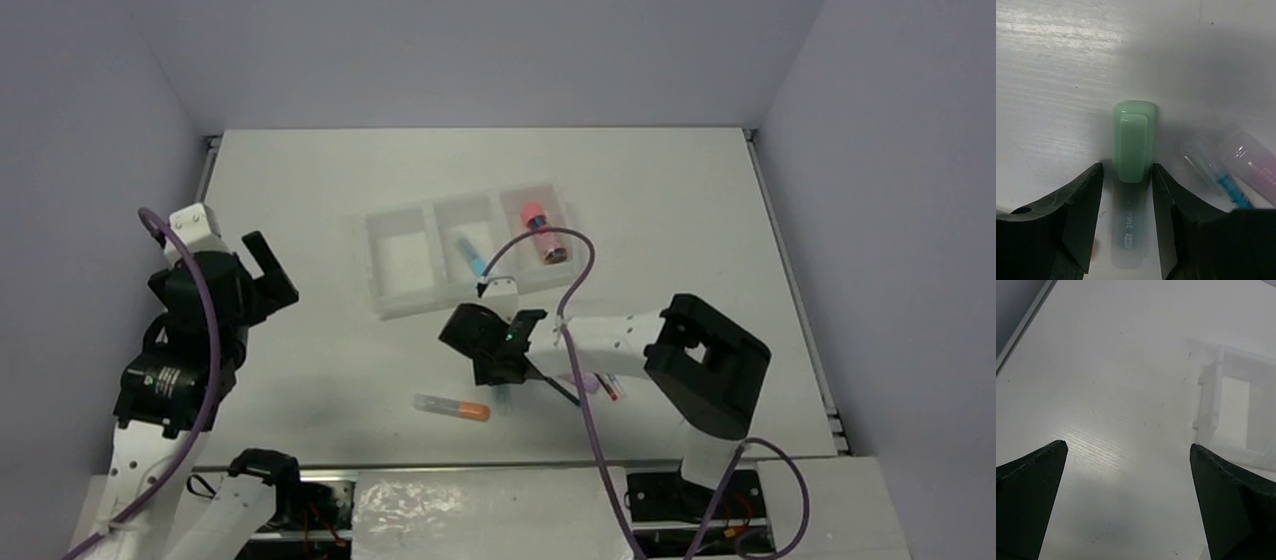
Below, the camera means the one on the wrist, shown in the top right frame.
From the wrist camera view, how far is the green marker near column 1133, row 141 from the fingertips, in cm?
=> about 2.7 cm
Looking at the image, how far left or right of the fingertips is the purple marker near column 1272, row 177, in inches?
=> right 3.7 in
